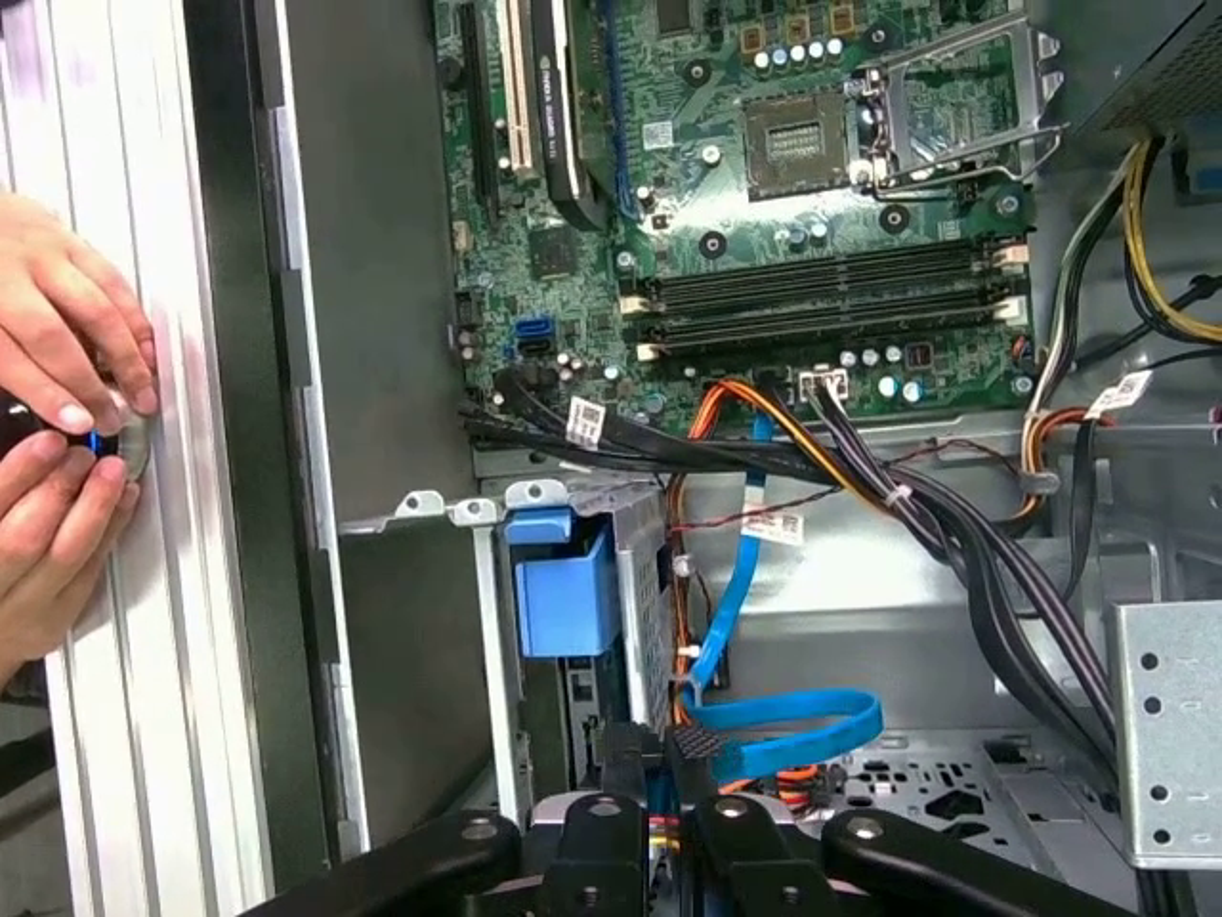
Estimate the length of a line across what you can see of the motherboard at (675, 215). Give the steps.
Real size ≈ 25.2 cm
Opposite edges: (451, 215), (1033, 215)
Size in the image = 1033 − 451 = 582 px
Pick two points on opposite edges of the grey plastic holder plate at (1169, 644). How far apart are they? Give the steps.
Real size ≈ 6.0 cm
Opposite edges: (1167, 604), (1167, 868)
Size in the image = 868 − 604 = 264 px
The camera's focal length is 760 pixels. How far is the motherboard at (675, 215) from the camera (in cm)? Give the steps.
Depth = focal length × real size ÷ size in the image = 760 × 25.2 ÷ 582 = 32.9 cm
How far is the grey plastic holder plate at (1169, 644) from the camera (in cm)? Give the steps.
Depth = focal length × real size ÷ size in the image = 760 × 6.0 ÷ 264 = 17.3 cm
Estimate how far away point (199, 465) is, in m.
0.415
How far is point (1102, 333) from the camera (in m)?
0.304
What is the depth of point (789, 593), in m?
0.346
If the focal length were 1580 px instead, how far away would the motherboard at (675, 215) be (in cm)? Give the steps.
Depth = focal length × real size ÷ size in the image = 1580 × 25.2 ÷ 582 = 68.4 cm
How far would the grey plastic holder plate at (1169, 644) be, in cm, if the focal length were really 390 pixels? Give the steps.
Depth = focal length × real size ÷ size in the image = 390 × 6.0 ÷ 264 = 8.9 cm
